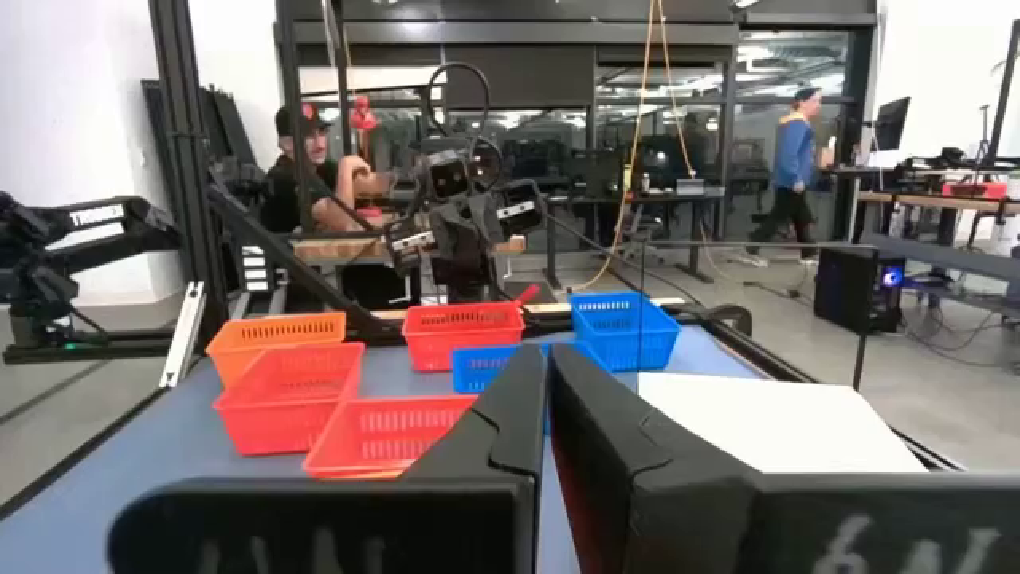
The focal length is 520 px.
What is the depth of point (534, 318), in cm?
79.5
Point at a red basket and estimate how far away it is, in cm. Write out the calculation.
Position in the image: (440, 337)
Endpoints: (407, 340), (522, 333)
Size in the image = √((522 - 407)² + (340 - 333)²) = 115 px
True size ≈ 13.9 cm
Depth = focal length · true size / size in the image = 520 · 13.9 / 115 = 62.9 cm
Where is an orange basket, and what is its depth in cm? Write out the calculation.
Position in the image: (249, 335)
Endpoints: (213, 360), (330, 312)
Size in the image = √((330 - 213)² + (360 - 312)²) = 126 px
True size ≈ 15.6 cm
Depth = focal length · true size / size in the image = 520 · 15.6 / 126 = 64.4 cm
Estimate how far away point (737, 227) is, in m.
4.67
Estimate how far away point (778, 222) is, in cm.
445.6
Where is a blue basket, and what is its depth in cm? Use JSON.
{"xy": [611, 316], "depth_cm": 75.5}
